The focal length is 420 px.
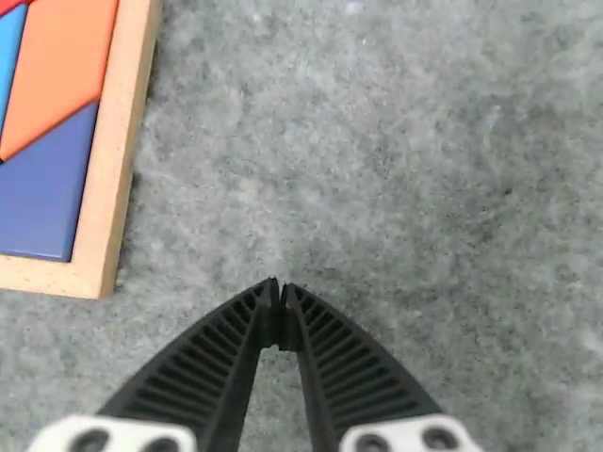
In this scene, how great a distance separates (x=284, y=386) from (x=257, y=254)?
1.67 inches

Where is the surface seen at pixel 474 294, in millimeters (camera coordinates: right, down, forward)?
(54, 22, 141)

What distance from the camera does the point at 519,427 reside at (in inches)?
5.40

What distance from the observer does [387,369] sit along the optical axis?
92 mm

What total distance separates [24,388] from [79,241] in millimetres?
50

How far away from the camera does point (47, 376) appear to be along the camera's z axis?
131 mm

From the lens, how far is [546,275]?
14.3 cm

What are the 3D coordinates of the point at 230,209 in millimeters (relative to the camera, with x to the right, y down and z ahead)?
(-26, -6, 139)

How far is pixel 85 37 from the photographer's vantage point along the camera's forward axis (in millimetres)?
132

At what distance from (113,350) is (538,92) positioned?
16.5cm

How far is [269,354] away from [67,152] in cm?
8.8

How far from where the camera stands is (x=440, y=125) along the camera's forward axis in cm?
14.5

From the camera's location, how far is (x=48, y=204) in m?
0.126

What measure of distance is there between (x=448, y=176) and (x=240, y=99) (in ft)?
0.245

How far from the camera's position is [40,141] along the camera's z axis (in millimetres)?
128

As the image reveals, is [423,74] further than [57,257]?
Yes

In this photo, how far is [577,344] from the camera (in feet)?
0.463

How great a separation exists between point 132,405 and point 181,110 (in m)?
0.094

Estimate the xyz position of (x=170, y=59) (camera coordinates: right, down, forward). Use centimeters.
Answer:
(-4.7, -5.6, 14.2)
